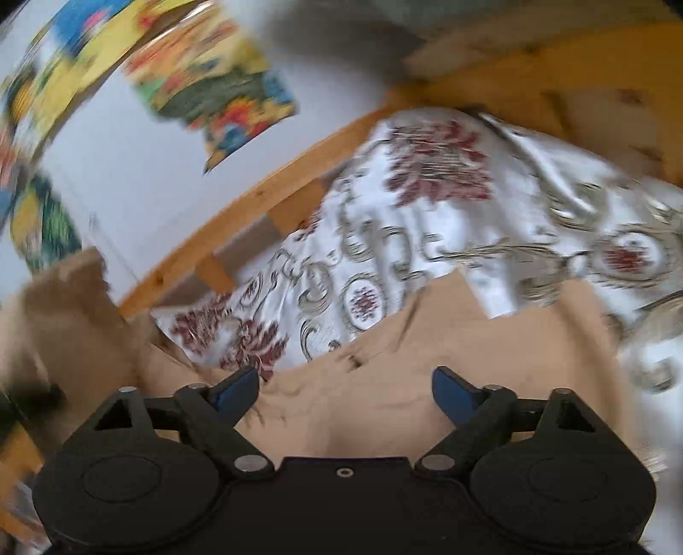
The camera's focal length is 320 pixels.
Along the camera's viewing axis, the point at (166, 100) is 19.6 inches out.
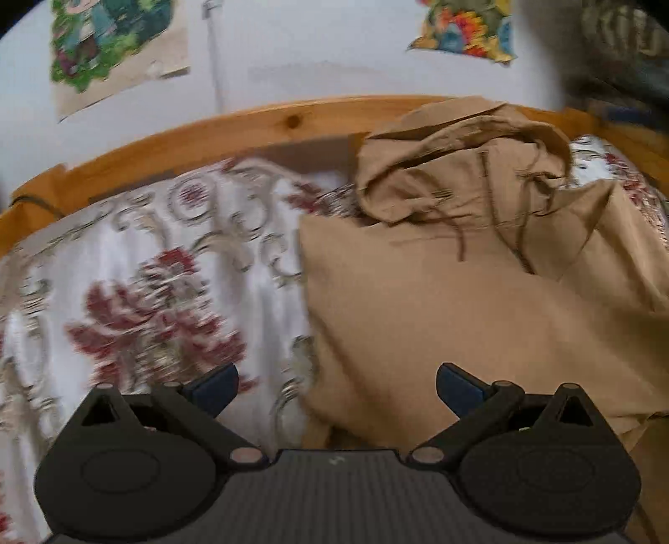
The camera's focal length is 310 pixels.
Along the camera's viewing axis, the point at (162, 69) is 12.5 inches out.
